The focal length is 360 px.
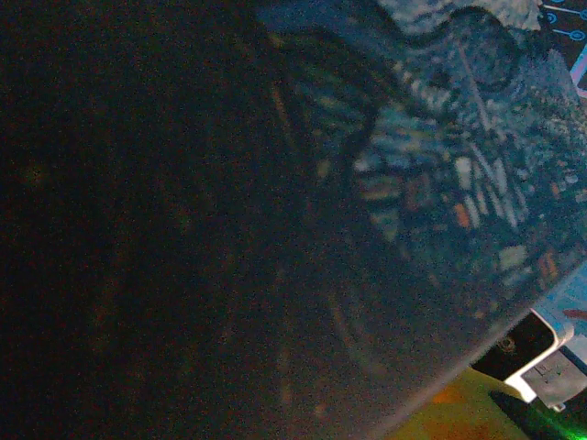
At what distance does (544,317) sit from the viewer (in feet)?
0.475

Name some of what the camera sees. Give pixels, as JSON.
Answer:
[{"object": "box", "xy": [440, 183]}]
